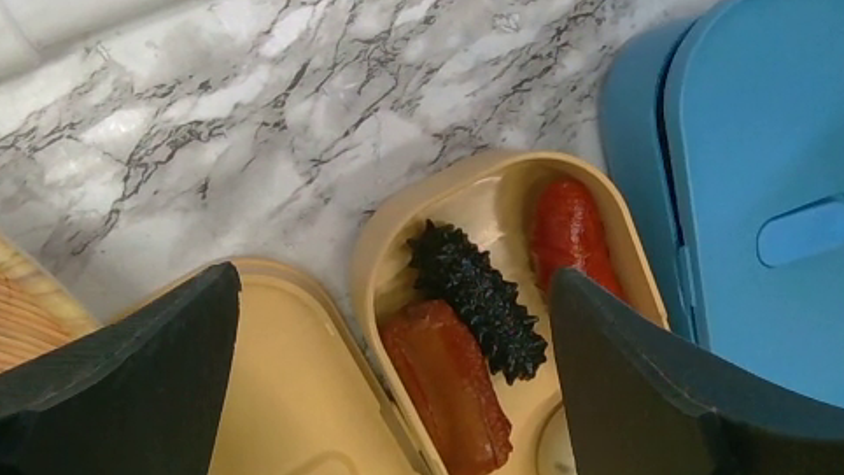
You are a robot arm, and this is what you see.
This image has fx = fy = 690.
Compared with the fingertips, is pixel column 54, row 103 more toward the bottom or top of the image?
Top.
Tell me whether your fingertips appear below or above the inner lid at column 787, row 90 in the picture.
Below.
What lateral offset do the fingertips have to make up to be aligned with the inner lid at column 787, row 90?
14.2 cm to the right.
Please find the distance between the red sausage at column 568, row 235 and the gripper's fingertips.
Approximately 11.9 cm.
